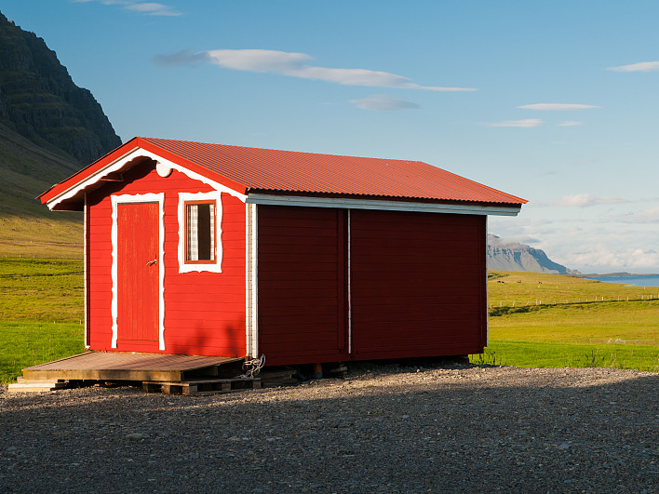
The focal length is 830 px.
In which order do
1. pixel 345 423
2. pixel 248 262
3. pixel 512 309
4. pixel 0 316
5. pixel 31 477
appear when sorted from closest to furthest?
pixel 31 477
pixel 345 423
pixel 248 262
pixel 0 316
pixel 512 309

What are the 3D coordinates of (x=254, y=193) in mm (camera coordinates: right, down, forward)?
(-1269, -914, 13992)

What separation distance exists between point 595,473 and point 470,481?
1231 mm

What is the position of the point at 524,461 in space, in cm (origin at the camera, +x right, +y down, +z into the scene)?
(195, 214, 822)

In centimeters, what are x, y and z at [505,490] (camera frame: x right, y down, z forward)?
(154, 212, 718)

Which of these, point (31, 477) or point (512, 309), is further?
point (512, 309)

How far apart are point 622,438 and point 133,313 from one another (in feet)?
33.2

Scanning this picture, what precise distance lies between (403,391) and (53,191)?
27.4 ft

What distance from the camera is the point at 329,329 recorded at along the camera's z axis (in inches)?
612

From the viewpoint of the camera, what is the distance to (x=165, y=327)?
15760 millimetres

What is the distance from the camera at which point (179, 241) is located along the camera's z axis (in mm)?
15516

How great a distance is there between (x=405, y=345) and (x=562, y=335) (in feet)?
106

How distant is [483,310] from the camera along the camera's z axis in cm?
1790

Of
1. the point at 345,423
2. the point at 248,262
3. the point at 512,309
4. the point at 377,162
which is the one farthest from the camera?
the point at 512,309

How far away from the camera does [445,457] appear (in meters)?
8.50

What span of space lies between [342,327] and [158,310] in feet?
11.6

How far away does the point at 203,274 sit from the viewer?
15.3 metres

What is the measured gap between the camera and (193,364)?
14248 millimetres

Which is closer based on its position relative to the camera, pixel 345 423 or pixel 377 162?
pixel 345 423

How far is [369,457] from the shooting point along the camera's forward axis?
28.2 feet

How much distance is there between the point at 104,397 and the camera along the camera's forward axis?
13.5 metres

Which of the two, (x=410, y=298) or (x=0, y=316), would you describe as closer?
(x=410, y=298)

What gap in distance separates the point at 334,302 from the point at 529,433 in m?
6.46
